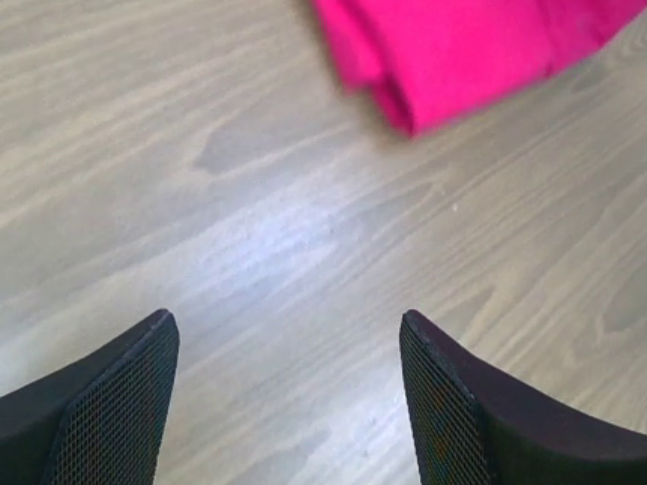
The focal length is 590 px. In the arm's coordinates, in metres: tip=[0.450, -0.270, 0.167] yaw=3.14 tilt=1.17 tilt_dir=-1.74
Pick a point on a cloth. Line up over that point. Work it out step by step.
Cloth: pixel (451, 8)
Where the gripper would land: (189, 364)
Offset right in the image: about 0.144 m
Offset up in the image: about 0.215 m
Image right, in the arm's axes = (cos(yaw), sin(yaw)) = (cos(3.14), sin(3.14)) = (-1.000, 0.002)
Image up, in the arm's axes = (-sin(yaw), cos(yaw)) = (-0.002, -1.000)
Move = offset right * image right + offset up * image up = 0.144 * (-1.000, 0.002) + 0.215 * (-0.002, -1.000) = (-0.144, -0.215) m
New position = tip + move = (0.450, -0.270) + (-0.144, -0.215) = (0.306, -0.485) m
Distance to move = sqrt((-0.144)^2 + (-0.215)^2) = 0.259 m
Lined up already (within 0.02 m)? 0.259 >= 0.02, so no
